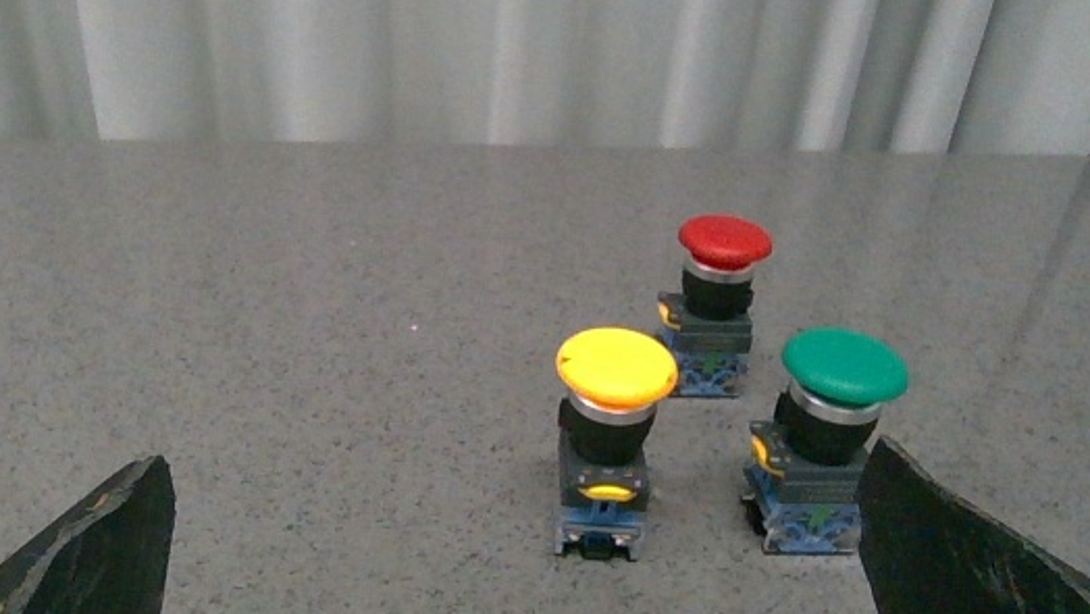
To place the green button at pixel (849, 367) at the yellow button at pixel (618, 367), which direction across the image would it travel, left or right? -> left
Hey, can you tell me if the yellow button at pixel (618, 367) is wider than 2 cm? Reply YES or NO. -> YES.
